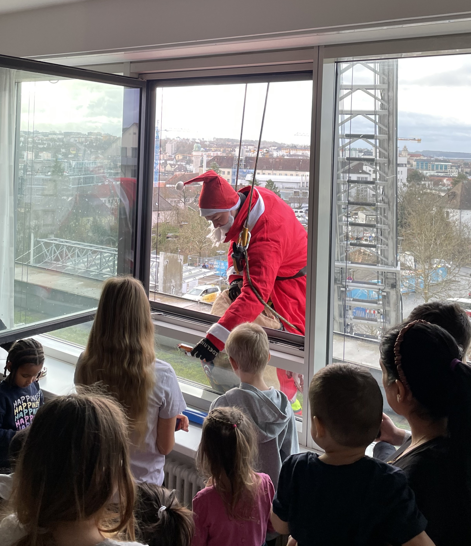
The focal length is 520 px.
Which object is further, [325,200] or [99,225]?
[99,225]

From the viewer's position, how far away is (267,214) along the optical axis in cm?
239

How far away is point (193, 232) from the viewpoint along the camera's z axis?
269 cm

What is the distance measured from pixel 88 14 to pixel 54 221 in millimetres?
1053

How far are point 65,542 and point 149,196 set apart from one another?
215cm

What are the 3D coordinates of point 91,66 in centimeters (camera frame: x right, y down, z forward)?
(-78, -112, 282)

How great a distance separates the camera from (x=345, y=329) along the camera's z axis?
2120mm

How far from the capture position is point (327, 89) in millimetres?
2031

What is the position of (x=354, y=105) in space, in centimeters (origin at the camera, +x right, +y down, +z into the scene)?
(46, -65, 202)

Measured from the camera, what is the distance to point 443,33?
1.72m

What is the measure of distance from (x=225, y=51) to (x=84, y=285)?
4.31 feet

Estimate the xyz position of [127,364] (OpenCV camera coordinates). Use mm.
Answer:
(-312, 266, 1514)

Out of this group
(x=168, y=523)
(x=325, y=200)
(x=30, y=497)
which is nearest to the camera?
(x=30, y=497)

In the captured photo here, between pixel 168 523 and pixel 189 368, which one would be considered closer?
pixel 168 523

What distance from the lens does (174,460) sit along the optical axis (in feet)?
7.65

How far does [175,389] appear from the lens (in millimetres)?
1623

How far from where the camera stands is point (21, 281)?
2465mm

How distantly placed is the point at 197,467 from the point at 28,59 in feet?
5.52

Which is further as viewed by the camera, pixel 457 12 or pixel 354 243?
pixel 354 243

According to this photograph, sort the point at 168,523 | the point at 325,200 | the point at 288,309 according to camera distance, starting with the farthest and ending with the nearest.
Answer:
the point at 288,309 > the point at 325,200 > the point at 168,523

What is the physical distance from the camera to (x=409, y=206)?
75.9 inches

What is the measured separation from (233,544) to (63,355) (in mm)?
2267

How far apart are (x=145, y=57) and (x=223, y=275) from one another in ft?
3.70
